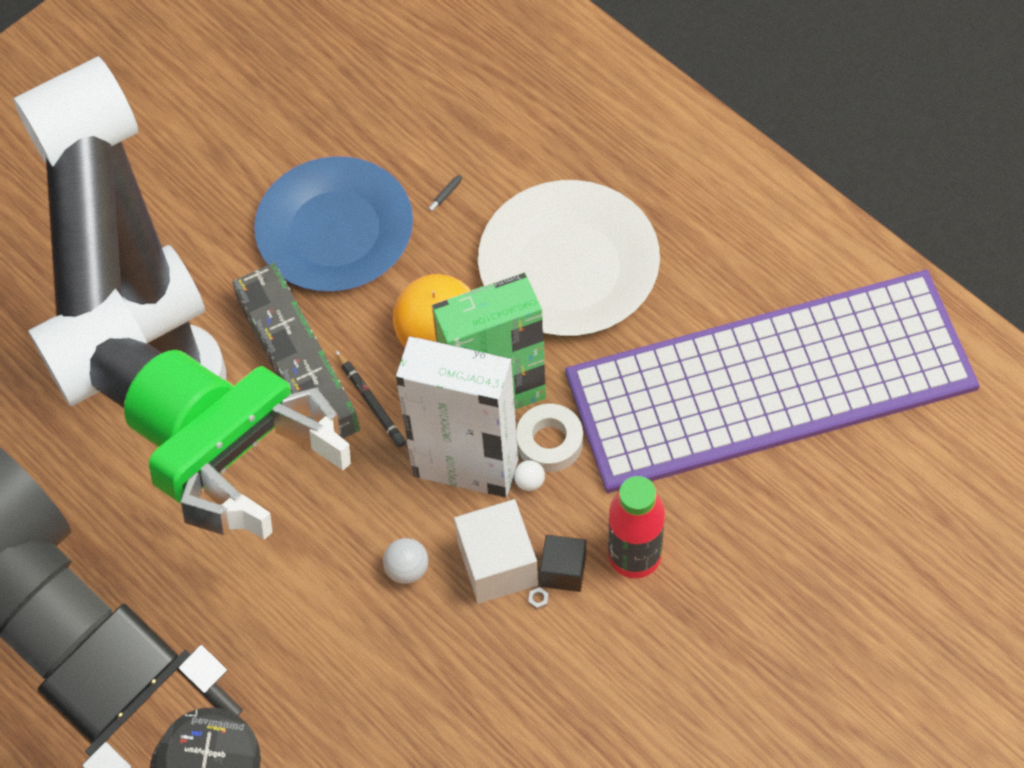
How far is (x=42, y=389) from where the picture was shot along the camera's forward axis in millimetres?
1969

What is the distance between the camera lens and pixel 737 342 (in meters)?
1.95

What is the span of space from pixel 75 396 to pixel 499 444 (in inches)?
15.09

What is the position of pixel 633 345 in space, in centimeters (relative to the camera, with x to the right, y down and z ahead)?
(11.4, -3.6, 197.0)

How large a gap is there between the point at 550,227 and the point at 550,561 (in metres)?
0.36

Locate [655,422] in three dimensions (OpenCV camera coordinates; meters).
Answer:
(0.131, 0.035, 1.912)

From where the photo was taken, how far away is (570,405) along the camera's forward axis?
1.94m

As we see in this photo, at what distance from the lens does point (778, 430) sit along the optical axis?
1.91 m

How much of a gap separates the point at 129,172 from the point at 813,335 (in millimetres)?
655

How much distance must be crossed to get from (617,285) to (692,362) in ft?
0.37

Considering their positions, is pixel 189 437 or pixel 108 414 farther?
pixel 108 414

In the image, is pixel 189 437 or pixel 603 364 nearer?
pixel 189 437

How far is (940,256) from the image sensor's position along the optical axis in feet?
9.06

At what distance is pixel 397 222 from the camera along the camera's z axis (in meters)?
2.03

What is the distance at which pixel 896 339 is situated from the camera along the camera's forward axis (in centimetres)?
194.7

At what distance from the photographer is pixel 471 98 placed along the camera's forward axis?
210.9 cm
